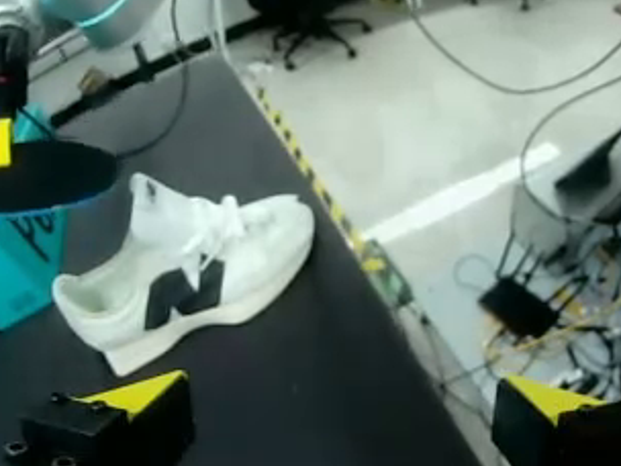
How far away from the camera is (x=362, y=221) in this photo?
1.557 metres

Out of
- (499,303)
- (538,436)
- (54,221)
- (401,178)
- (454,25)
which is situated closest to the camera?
(538,436)

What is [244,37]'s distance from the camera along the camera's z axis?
10.285 feet

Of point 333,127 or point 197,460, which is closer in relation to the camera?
point 197,460

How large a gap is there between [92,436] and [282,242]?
0.386m

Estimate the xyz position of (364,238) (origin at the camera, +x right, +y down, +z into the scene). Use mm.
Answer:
(189, 18, 1501)

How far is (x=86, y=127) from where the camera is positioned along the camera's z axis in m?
0.921

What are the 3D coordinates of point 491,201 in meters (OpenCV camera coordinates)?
(0.657, -0.113, 1.475)

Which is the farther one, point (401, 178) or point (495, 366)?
point (401, 178)

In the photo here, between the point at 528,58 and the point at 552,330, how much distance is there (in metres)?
1.826

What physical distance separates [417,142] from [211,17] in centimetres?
208.3

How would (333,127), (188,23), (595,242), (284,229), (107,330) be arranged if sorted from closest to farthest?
(107,330), (284,229), (595,242), (333,127), (188,23)

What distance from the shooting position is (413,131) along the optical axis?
185.8 cm

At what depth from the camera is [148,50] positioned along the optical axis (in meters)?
2.942

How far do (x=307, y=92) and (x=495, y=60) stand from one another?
3.599 ft

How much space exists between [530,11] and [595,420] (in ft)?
10.960

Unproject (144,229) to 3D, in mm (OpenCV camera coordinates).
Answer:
(-153, -2, 375)

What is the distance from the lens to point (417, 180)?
1.635 metres

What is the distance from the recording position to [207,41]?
10.037ft

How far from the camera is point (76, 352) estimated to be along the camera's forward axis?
18.52 inches

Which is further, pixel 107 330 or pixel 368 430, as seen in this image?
pixel 107 330

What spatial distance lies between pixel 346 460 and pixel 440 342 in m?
0.829

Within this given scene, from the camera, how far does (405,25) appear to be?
2690mm
